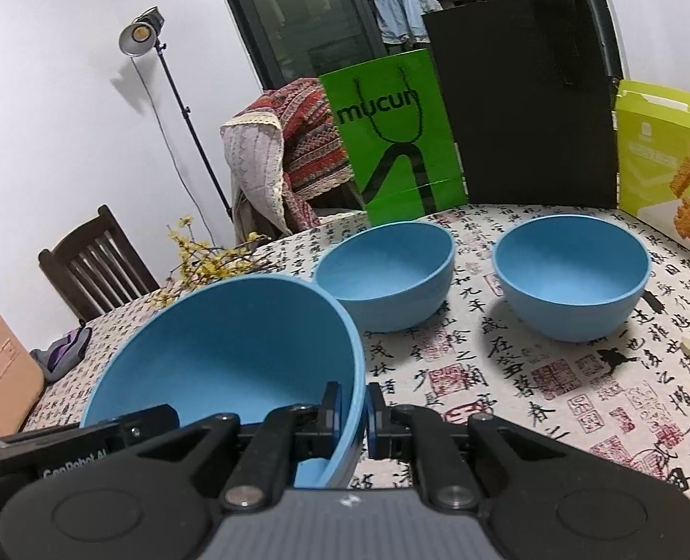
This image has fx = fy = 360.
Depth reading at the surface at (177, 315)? about 18.7cm
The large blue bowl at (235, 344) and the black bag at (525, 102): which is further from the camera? the black bag
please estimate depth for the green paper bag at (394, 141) about 54.3cm
